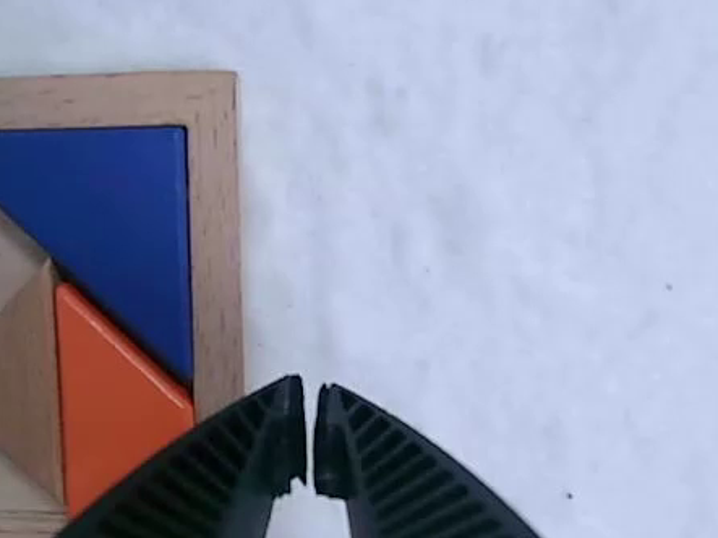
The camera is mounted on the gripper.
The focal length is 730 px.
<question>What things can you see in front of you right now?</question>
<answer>I can see a wooden frame holding blue, orange and bare-wood-coloured puzzle pieces, a white surface, and two dark ribbed gripper fingers.</answer>
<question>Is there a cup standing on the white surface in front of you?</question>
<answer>No, there is no cup on the white surface.</answer>
<question>I want to know how far the tray at pixel (216,227) is from the spot at pixel (375,172). (in millimetres) Leave out the unit.</question>
<answer>34</answer>
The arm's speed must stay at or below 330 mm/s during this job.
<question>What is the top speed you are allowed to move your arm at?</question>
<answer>My arm may move at no more than 330 mm/s.</answer>
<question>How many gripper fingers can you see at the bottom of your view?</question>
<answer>You can see two gripper fingers.</answer>
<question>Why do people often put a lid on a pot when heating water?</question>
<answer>A lid keeps heat and steam in, so the water boils sooner.</answer>
